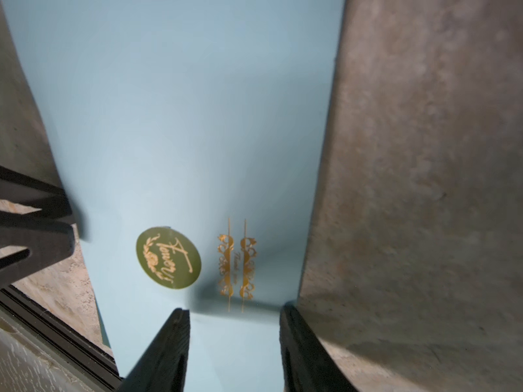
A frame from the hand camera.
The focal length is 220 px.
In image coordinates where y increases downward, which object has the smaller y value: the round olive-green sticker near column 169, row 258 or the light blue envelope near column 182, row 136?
the light blue envelope

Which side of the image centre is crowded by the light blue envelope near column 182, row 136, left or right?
left

